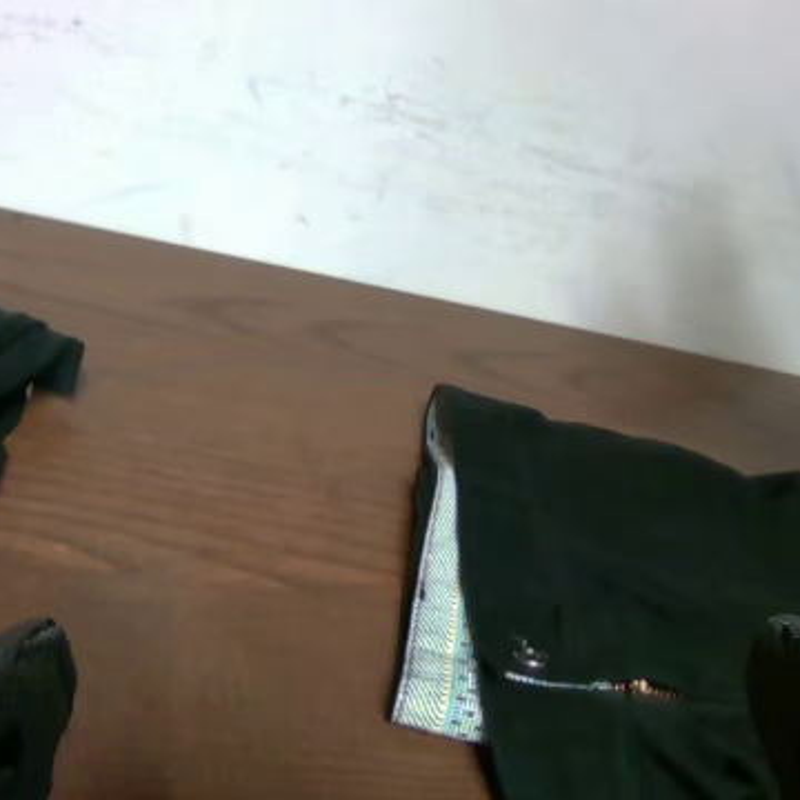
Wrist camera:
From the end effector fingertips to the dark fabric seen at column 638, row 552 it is 31.3 centimetres.
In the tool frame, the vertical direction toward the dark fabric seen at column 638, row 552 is down.
